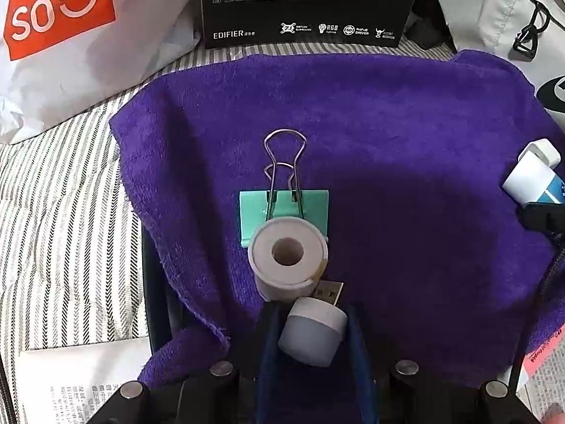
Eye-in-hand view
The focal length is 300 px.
which of the white tape roll at (x=286, y=258) and the purple towel at (x=390, y=130) does the camera see from farther away
the purple towel
How broad is the small white USB light at (x=311, y=327)?
roughly 0.022m
what depth is the small white USB light at (x=311, y=327) at
roughly 0.105m
